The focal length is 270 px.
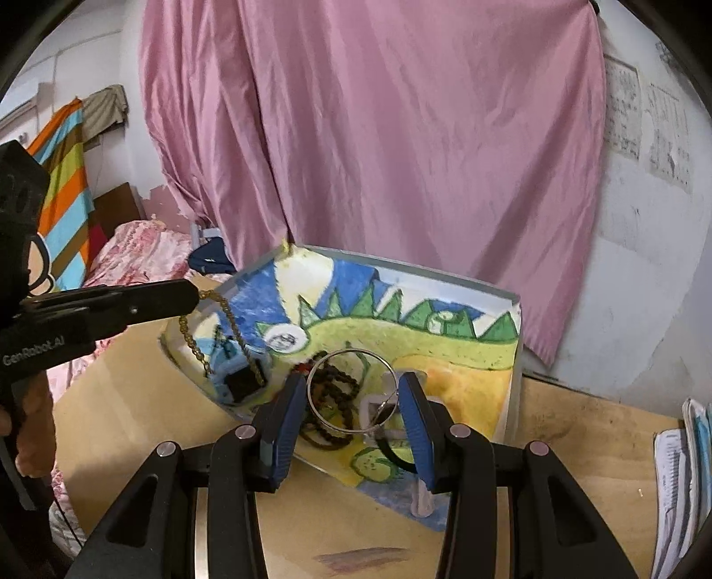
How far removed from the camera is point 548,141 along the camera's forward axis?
1.317ft

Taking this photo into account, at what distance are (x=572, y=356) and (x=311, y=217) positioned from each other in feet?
3.317

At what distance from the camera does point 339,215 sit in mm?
856

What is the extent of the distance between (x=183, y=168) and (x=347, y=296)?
1247 mm

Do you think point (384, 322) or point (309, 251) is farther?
point (309, 251)

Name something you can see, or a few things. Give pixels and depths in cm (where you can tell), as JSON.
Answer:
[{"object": "wooden table", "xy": [578, 446]}, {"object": "pink curtain", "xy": [400, 134], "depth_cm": 60.2}, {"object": "shallow grey metal tray", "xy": [514, 356], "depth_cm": 21.7}]

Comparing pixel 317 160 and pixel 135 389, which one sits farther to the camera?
pixel 317 160

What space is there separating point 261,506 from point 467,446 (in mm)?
173

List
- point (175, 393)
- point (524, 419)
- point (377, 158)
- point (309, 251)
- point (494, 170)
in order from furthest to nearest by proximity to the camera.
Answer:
1. point (377, 158)
2. point (494, 170)
3. point (309, 251)
4. point (175, 393)
5. point (524, 419)

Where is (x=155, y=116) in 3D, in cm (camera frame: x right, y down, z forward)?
(-97.4, -96.8, 82.8)

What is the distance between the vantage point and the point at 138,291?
0.107 m

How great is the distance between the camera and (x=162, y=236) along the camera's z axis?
1383mm

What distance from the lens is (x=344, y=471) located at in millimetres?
155

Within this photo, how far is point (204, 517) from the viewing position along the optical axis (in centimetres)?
14.5

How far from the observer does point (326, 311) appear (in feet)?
1.069

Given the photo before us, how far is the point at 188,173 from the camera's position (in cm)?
101.7

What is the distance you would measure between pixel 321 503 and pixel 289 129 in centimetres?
83.9

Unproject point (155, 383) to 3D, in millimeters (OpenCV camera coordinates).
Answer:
(-232, 86, 254)
